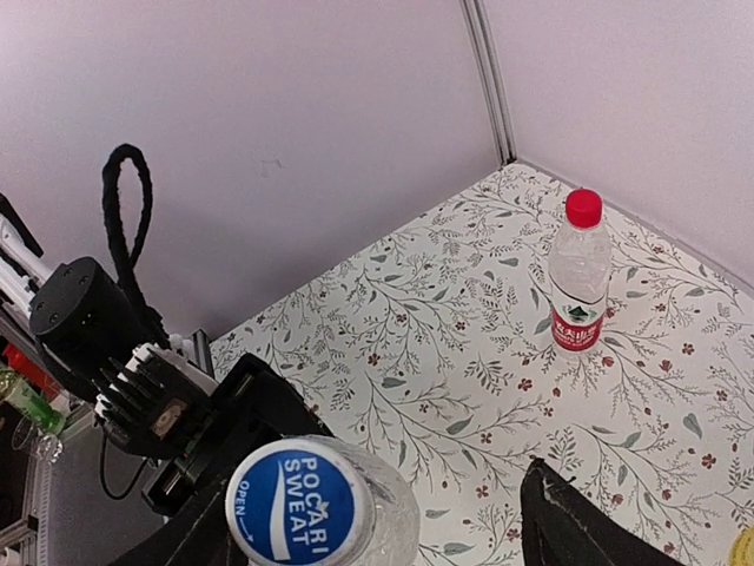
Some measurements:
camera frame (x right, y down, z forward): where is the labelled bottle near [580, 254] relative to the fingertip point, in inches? (6.9, -3.0, 9.1)
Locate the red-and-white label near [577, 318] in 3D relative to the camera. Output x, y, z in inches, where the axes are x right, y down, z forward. (7.8, 1.5, 14.5)
